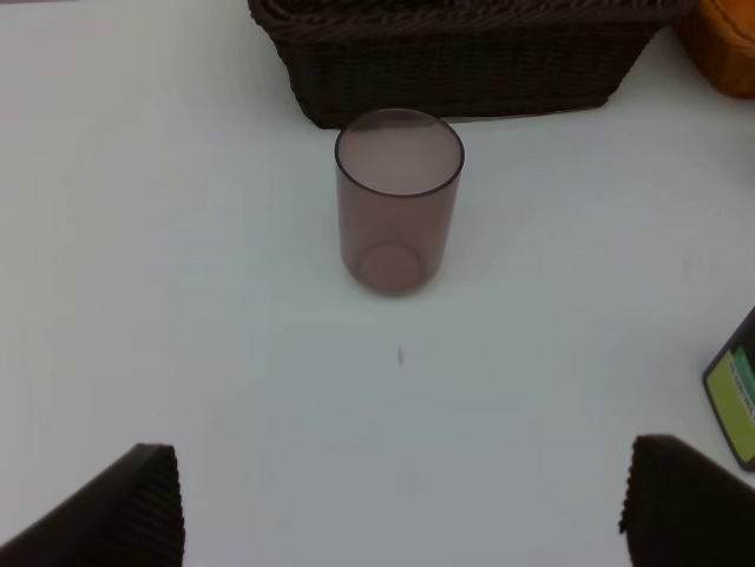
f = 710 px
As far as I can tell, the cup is 39.9 cm from the camera.
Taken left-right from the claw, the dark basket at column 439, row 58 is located 3.6 cm to the right.
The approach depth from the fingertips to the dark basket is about 39.3 cm.
